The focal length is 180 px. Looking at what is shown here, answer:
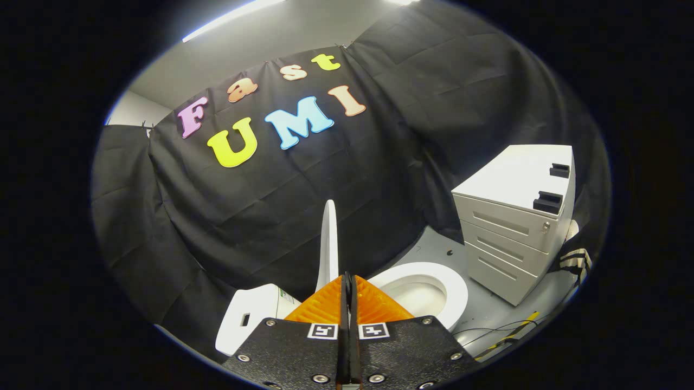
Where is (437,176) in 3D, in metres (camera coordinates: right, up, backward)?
(0.590, 0.205, -1.116)

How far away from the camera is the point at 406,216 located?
1.206 meters

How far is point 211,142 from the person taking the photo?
2.547 ft

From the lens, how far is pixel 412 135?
1079 mm

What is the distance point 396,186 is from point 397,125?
1.574 feet

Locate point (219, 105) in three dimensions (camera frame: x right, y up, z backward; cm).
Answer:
(-89.0, 74.4, -76.2)

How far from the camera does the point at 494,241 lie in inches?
15.47

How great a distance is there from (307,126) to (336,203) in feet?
1.854

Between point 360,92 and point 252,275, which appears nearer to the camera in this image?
point 252,275

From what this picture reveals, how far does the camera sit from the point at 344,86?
3.261ft

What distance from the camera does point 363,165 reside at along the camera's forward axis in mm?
1069

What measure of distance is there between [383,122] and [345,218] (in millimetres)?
775

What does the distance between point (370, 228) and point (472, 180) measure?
2.383 feet

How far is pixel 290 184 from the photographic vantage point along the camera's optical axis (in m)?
0.939

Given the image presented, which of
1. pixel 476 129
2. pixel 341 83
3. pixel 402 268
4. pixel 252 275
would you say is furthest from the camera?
pixel 341 83

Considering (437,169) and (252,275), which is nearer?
(252,275)

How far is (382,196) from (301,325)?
108.3 centimetres

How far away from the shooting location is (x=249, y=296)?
41.1 centimetres

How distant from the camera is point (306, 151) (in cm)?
95.8

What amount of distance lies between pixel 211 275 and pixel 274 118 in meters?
1.175

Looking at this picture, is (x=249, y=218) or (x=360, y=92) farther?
(x=360, y=92)

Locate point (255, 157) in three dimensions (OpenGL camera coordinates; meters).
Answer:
(-0.550, 0.289, -0.879)

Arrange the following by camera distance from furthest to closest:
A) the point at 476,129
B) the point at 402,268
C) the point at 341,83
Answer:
the point at 341,83
the point at 476,129
the point at 402,268
